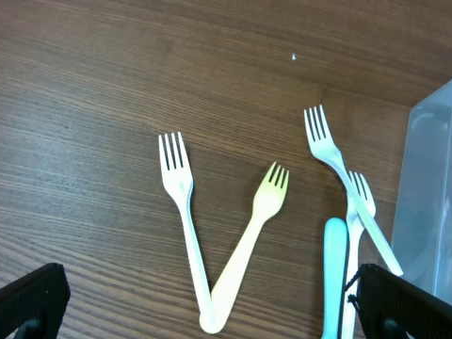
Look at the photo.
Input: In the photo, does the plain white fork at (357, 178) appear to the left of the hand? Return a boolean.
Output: false
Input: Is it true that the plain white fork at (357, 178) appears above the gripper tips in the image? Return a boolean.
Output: true
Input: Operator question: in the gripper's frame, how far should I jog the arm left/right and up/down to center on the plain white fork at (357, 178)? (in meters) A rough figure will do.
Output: 0.14 meters to the right, then 0.07 meters down
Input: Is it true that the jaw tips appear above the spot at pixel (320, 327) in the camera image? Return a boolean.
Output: true
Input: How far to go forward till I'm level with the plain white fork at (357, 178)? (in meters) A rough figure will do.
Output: 0.19 meters
